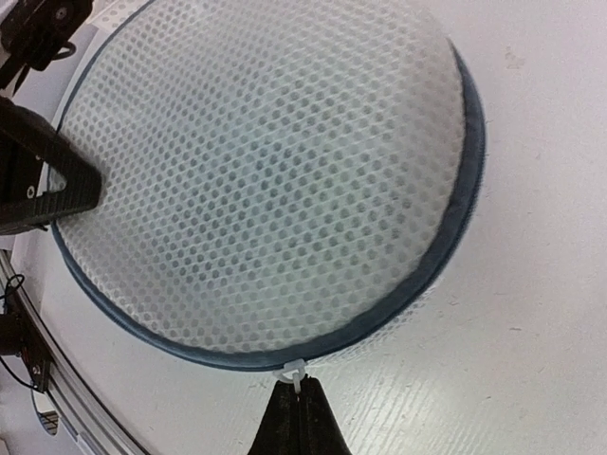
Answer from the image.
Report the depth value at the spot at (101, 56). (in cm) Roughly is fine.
11cm
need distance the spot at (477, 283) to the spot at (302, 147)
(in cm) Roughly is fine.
13cm
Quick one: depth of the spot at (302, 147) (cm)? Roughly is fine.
10cm
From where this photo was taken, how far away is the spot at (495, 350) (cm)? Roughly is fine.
16cm
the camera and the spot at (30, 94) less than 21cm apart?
no
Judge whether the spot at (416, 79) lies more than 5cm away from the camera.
yes
